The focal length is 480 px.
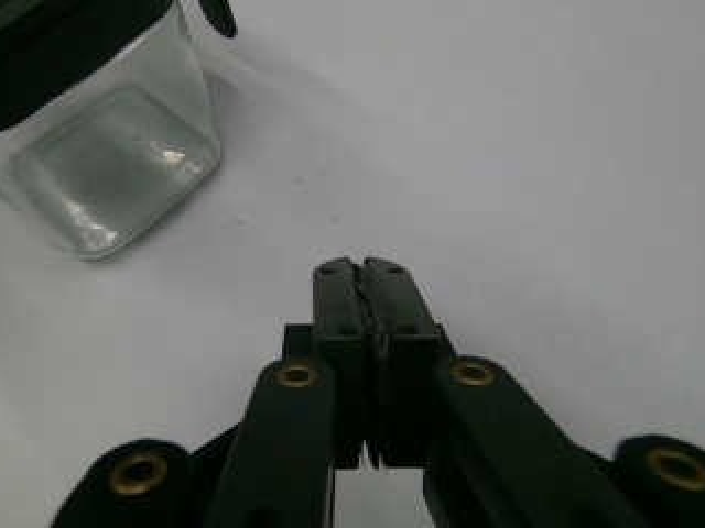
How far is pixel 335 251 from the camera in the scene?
6.53 inches

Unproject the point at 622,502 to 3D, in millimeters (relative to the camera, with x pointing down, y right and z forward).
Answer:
(24, 27, 50)

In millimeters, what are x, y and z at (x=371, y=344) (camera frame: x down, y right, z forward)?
(14, 3, 82)

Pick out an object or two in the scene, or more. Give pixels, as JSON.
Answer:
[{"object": "jar", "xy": [82, 141]}]

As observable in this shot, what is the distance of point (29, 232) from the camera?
0.165 metres

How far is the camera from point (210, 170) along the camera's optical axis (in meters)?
0.179

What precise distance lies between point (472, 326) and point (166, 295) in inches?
3.97

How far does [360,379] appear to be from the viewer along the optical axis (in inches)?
3.03

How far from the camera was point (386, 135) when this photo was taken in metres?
0.189

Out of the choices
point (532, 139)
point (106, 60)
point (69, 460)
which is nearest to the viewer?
point (106, 60)

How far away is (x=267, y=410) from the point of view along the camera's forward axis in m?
0.062

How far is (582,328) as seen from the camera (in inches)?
6.18

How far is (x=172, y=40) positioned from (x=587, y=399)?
0.517 ft

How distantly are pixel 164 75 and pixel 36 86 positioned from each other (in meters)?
0.039

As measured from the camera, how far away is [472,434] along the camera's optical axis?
5.9cm

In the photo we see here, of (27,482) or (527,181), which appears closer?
(27,482)

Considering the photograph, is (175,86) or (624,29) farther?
(624,29)

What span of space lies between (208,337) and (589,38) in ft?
0.673
